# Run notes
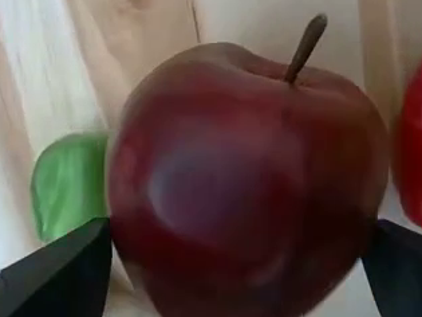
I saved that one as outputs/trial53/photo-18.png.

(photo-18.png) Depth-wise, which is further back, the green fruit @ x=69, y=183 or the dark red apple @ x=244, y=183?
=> the green fruit
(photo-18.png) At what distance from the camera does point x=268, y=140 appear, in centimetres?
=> 7.8 cm
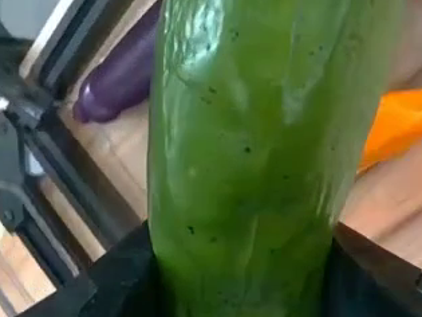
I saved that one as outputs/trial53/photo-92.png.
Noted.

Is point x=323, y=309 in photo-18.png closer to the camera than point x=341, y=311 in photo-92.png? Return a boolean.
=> false
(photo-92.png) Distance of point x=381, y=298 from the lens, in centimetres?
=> 7.1 cm
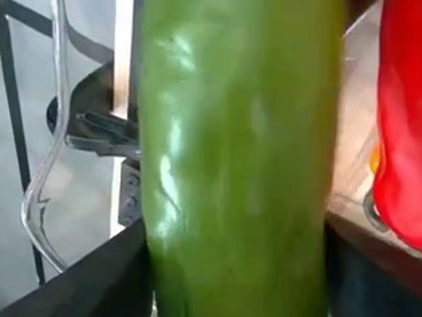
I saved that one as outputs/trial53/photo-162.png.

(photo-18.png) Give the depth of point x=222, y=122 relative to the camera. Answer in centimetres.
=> 8.0 cm
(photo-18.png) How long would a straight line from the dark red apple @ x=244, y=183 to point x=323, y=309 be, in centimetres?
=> 9.9 cm
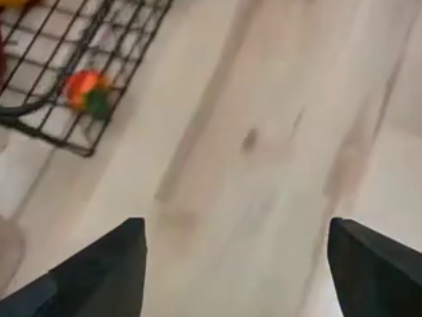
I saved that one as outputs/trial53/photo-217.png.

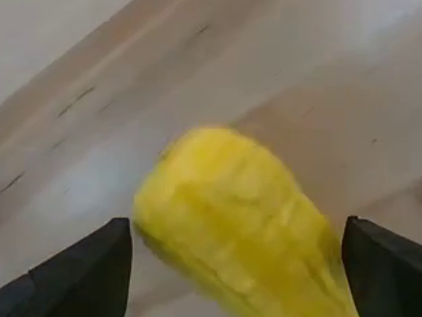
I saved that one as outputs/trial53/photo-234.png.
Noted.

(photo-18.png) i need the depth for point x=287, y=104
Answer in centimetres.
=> 8.1 cm
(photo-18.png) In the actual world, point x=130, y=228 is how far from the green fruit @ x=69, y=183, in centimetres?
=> 4.9 cm
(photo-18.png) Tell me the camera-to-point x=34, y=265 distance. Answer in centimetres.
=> 7.7 cm
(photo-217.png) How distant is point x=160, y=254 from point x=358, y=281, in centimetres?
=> 22.2 cm
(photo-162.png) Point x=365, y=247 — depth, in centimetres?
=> 8.8 cm
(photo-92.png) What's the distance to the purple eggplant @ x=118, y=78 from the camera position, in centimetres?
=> 21.7 cm
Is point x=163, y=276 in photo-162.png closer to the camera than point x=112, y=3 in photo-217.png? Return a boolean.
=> true
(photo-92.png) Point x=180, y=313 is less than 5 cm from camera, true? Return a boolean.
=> false
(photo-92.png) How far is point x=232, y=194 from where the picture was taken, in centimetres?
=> 7.5 cm
